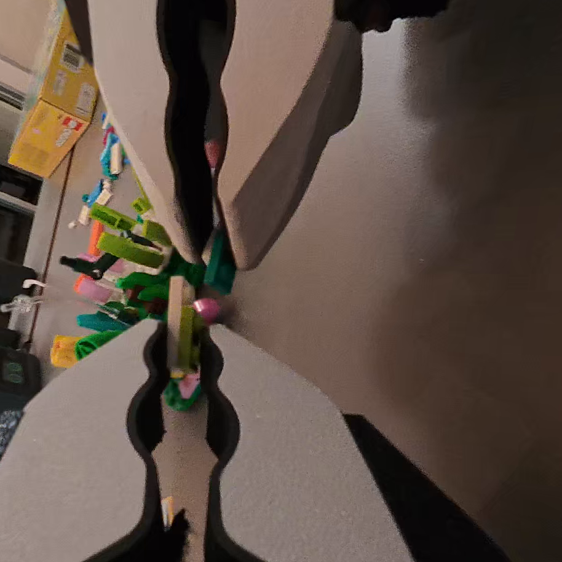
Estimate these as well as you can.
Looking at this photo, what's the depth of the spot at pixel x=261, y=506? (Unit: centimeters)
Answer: The spot at pixel x=261, y=506 sits about 7.2 centimeters away.
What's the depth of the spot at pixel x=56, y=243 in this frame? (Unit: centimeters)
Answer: I'd say 55.0 centimeters.
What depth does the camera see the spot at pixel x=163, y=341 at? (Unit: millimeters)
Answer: Maybe 117 millimeters.
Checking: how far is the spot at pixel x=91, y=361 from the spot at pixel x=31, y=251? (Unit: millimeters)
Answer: Around 671 millimeters.
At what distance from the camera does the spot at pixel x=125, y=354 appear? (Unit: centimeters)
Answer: It's 10.5 centimeters away.
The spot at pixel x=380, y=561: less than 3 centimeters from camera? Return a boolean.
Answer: False
